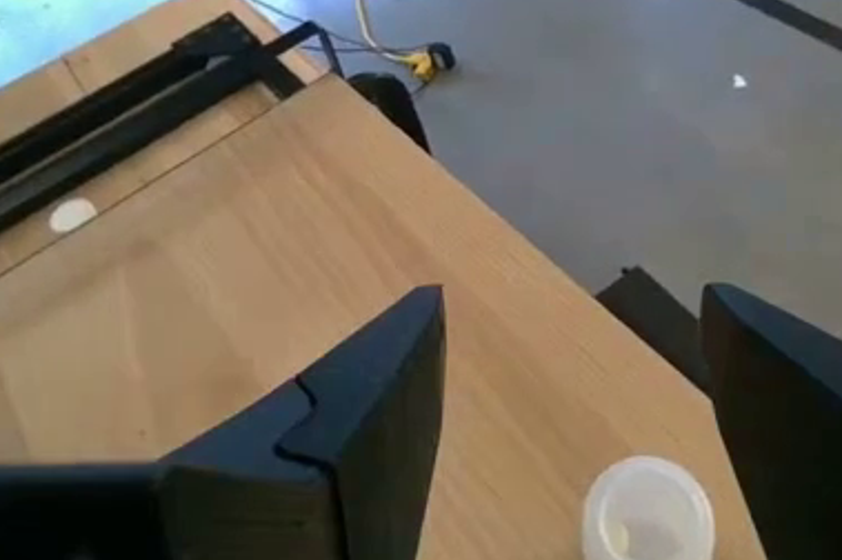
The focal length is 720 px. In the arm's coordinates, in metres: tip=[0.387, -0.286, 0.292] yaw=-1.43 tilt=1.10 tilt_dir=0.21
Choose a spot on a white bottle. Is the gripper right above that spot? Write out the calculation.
White bottle: at (652, 518)
Spot straight below the gripper: (606, 508)
Error right in the image ≈ 0.011 m
Error up in the image ≈ -0.001 m
Image right, in the arm's axes = (cos(yaw), sin(yaw)) = (cos(-1.43), sin(-1.43)) = (0.140, -0.990)
Image up, in the arm's axes = (-sin(yaw), cos(yaw)) = (0.990, 0.140)
Move = error right × image right + error up × image up = 0.011 × (0.140, -0.990) + (-0.001) × (0.990, 0.140) = (0.001, -0.011) m
Goal = tip + move = (0.387, -0.286) + (0.001, -0.011) = (0.388, -0.297) m
Distance to move = √(0.001² + (-0.011)²) = 0.011 m
Lined up (within 0.02 m)? 0.011 < 0.02, so yes
